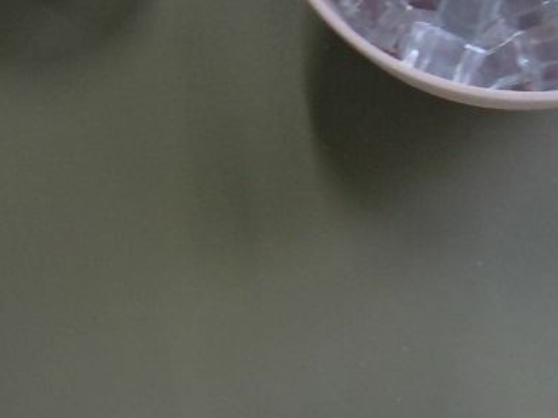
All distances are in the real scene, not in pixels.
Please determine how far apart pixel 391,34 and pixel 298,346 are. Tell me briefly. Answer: Roughly 15.2 centimeters in a straight line.
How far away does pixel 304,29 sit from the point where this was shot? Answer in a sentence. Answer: The camera is 34.7 centimeters from pixel 304,29.
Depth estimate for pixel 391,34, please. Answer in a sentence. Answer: I'd say 27.9 centimeters.
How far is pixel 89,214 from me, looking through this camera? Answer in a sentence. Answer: Its depth is about 35.8 centimeters.
